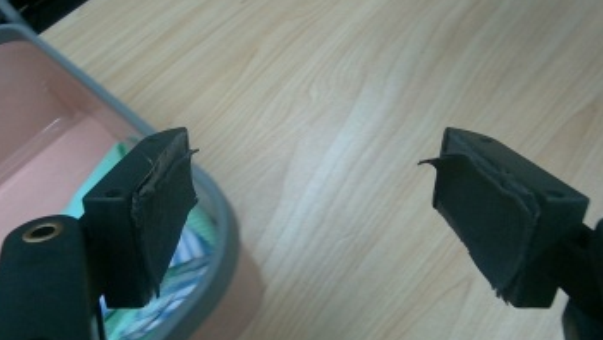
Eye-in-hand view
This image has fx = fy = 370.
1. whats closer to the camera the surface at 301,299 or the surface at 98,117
the surface at 301,299
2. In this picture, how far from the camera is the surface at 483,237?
3 in
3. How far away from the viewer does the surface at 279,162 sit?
10 in
